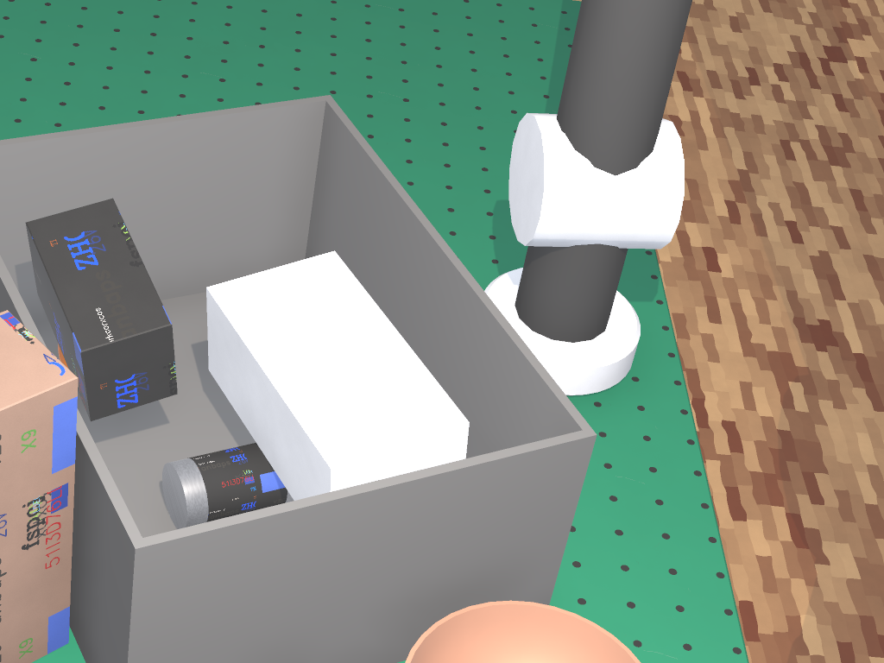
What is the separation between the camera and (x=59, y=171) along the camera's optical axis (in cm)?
129.0

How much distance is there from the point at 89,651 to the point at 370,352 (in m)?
0.265

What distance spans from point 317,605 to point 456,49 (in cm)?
84.2

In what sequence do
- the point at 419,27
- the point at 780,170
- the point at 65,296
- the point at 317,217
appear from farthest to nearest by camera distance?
the point at 780,170
the point at 419,27
the point at 317,217
the point at 65,296

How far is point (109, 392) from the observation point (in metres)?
1.204

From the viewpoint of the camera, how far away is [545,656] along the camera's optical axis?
1151 mm

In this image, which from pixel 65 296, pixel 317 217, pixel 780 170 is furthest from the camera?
pixel 780 170

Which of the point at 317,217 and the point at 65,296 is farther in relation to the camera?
the point at 317,217

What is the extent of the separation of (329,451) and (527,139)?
0.332 m

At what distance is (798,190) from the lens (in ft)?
10.435

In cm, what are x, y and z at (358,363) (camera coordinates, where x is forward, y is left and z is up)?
(118.8, 5.5, -2.1)

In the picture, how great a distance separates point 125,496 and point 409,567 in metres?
0.242

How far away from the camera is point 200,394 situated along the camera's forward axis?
133.5 cm

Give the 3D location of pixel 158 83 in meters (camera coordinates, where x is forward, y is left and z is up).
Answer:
(1.663, 0.263, 0.230)

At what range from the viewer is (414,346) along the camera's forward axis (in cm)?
130.5

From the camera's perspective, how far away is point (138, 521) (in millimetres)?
1225

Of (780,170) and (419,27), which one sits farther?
(780,170)

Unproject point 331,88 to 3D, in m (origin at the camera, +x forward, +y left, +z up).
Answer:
(1.703, 0.104, 0.230)

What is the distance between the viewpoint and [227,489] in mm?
1208

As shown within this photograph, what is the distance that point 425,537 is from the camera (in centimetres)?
109.6

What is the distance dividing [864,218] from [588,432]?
2145 mm

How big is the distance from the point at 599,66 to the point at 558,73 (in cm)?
53.8
